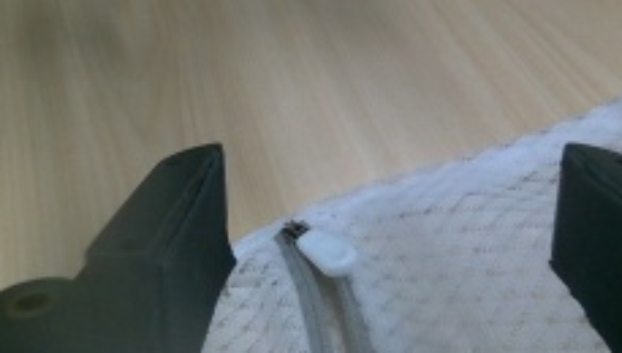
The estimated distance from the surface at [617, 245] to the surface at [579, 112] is 5.0 inches.
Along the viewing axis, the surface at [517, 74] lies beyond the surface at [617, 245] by 4.9 inches.
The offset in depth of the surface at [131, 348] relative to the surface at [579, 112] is -4.8 inches.
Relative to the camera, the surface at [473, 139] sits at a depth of 7.6 inches.
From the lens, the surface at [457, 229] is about 6.8 inches away.
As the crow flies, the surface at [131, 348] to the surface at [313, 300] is 3.7 inches.
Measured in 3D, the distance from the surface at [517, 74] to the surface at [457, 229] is 2.7 inches.
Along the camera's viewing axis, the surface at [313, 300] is 6.4 inches out.
